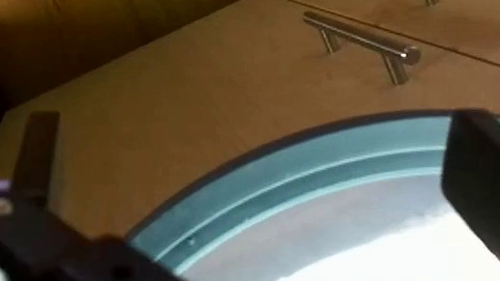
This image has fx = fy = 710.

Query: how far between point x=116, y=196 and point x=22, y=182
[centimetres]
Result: ~41 centimetres.
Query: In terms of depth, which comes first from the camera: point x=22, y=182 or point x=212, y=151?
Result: Point x=22, y=182.
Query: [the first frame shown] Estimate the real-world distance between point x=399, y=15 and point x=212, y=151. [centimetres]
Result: ~21 centimetres.
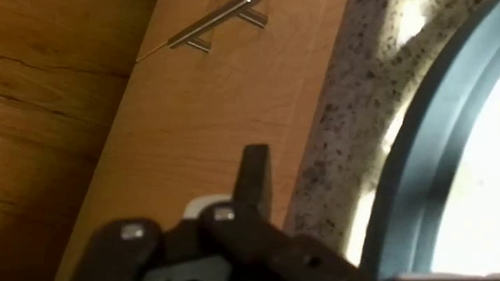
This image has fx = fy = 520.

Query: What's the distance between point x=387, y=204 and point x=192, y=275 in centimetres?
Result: ~7 centimetres.
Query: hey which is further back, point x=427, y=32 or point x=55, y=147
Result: Point x=55, y=147.
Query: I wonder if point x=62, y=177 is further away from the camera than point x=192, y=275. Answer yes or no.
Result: Yes.
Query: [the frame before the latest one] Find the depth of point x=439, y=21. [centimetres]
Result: ~55 centimetres.
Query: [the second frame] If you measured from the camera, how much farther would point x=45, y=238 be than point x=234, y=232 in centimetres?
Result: ~86 centimetres.
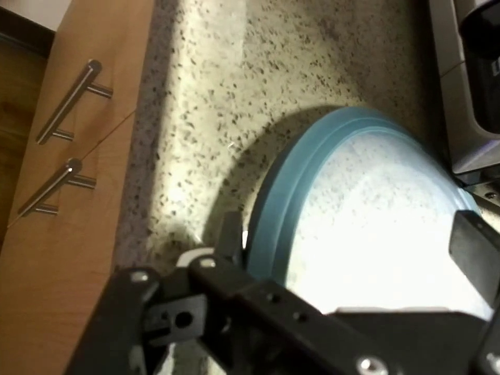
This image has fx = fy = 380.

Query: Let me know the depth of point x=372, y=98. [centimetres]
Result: ~26 centimetres.
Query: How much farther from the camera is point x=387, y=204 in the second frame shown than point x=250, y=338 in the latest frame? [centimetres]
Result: 6 centimetres.
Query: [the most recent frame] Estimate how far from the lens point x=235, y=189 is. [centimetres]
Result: ~17 centimetres.
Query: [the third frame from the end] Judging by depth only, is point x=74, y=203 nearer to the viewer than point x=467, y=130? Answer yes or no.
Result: No.
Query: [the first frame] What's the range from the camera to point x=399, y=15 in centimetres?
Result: ~62 centimetres.
